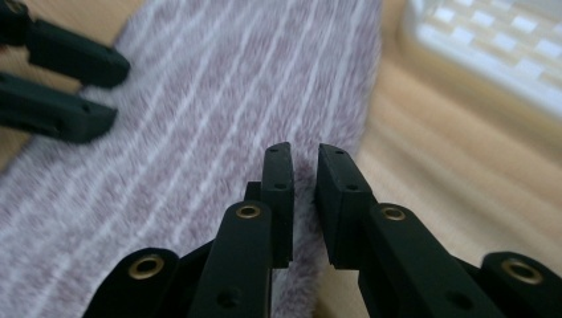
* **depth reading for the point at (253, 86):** 15 centimetres
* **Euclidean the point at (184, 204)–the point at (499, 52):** 17 centimetres
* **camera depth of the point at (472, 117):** 14 centimetres
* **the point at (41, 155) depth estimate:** 14 centimetres
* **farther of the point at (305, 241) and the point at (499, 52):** the point at (499, 52)
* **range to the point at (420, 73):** 15 centimetres
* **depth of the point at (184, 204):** 12 centimetres
